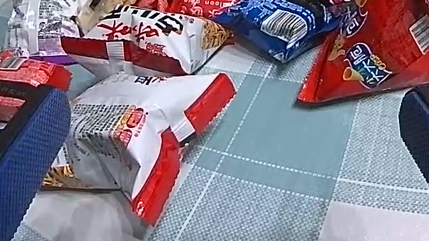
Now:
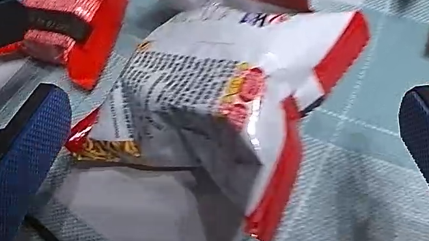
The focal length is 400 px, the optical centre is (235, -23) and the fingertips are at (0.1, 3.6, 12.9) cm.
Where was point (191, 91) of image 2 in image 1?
[100, 124]
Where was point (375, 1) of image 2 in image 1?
[258, 69]
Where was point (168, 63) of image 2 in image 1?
[89, 110]
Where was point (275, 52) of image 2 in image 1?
[154, 99]
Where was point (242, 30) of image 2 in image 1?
[135, 86]
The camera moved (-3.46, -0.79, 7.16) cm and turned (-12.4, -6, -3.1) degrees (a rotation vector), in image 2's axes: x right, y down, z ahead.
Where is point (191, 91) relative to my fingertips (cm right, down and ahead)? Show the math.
Match in image 1: (100, 124)
Lens distortion: too large to triangulate
Estimated depth ≈ 12.3 cm
Right of the camera = (x - centre x) * depth / focal length = (191 - 235) * 12.3 / 400 = -1.4 cm
Down from the camera = (y - centre y) * depth / focal length = (91 - (-23)) * 12.3 / 400 = 3.5 cm
From the fingertips = (right, down, depth) - fingertips = (-1.4, 3.5, 12.3) - (0.1, 3.6, 12.9) = (-1.5, -0.1, -0.6) cm
Between the fingers? yes
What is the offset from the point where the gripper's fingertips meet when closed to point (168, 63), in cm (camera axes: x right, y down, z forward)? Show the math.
Match in image 1: (89, 110)
Lens distortion: too large to triangulate
Estimated depth ≈ 14.0 cm
Right of the camera = (x - centre x) * depth / focal length = (168 - 235) * 14.0 / 400 = -2.3 cm
Down from the camera = (y - centre y) * depth / focal length = (63 - (-23)) * 14.0 / 400 = 3.0 cm
From the fingertips = (right, down, depth) - fingertips = (-2.3, 3.0, 14.0) - (0.1, 3.6, 12.9) = (-2.4, -0.6, 1.1) cm
Between the fingers? maybe
